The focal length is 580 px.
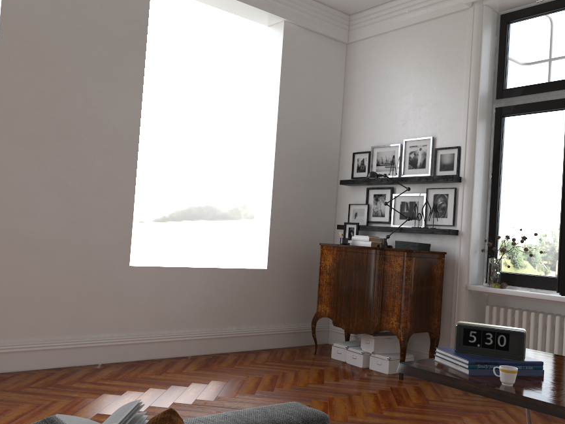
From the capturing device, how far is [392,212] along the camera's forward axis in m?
6.35

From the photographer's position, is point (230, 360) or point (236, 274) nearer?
point (230, 360)

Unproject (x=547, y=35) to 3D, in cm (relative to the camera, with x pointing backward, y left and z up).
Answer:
(-553, -249, 166)

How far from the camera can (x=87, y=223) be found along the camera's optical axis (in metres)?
5.05

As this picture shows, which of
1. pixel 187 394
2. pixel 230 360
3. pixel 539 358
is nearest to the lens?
pixel 539 358

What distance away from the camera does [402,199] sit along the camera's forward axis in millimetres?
6266

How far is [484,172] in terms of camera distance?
19.0 feet

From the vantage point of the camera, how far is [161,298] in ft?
18.1

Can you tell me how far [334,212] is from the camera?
23.1ft

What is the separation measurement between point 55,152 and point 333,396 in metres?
3.06

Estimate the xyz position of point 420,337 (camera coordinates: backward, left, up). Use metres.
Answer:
(-5.98, -1.42, -1.29)

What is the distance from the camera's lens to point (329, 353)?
6.39 m

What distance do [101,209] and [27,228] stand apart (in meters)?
0.65

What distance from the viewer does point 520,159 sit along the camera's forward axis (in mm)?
5623

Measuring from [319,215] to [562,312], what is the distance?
276 cm

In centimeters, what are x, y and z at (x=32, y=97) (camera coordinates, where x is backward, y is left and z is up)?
(-473, 206, 94)

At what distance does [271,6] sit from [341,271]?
2.95 m

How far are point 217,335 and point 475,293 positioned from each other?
2609 millimetres

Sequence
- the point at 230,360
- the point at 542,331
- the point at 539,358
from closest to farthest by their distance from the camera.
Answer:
the point at 539,358 < the point at 542,331 < the point at 230,360

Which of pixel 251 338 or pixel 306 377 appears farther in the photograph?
pixel 251 338

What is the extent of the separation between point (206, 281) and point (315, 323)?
1284mm

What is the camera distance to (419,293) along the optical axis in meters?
5.49

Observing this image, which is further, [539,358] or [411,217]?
[411,217]
